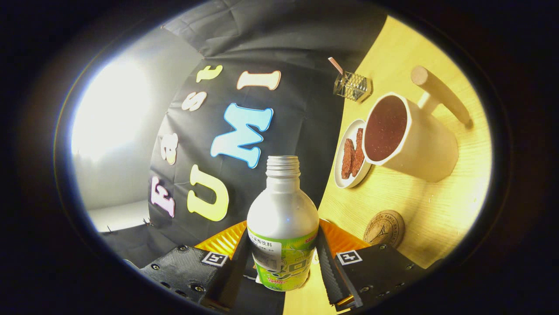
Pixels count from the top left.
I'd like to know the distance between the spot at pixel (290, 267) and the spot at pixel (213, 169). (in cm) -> 69.1 centimeters
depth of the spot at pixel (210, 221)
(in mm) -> 659 millimeters
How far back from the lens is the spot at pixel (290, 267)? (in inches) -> 3.7 inches
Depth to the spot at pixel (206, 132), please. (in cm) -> 70.6 centimeters
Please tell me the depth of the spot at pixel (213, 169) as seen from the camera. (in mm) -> 677 millimeters
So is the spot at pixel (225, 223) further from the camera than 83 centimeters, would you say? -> nope
